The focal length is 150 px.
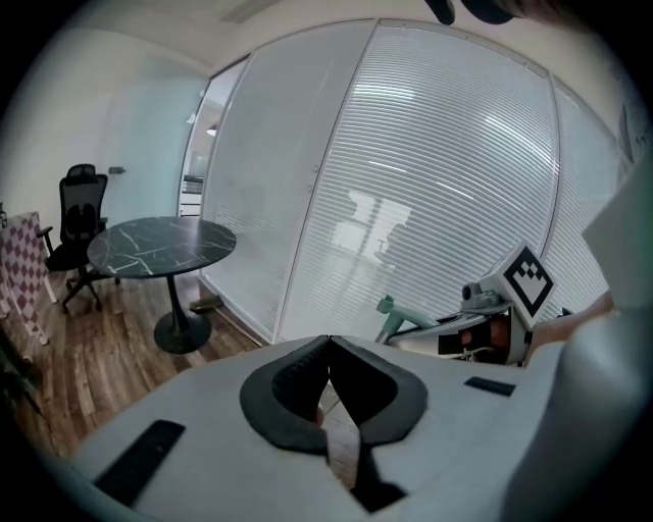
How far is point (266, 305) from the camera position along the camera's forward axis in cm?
99.9

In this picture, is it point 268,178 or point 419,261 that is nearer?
point 419,261

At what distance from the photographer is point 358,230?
2.214ft

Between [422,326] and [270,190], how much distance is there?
91.0cm

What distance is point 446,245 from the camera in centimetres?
54.0

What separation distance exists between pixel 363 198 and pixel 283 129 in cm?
61.8

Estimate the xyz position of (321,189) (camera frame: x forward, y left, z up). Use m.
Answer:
(0.701, 0.026, 0.346)

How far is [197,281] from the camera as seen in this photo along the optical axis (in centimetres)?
130.4

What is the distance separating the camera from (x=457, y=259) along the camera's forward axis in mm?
530

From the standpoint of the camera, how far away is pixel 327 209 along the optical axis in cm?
71.2

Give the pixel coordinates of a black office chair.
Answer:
[80,209]

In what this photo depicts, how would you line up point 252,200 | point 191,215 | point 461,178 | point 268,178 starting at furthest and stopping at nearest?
point 191,215 > point 252,200 > point 268,178 > point 461,178

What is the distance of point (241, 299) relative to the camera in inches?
44.14

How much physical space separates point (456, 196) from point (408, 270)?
372mm

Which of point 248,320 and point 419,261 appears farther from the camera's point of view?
point 248,320

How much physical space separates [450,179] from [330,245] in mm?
603

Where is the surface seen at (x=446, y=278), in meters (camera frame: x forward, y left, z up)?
(0.560, -0.507, -0.076)

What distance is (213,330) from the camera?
938 millimetres
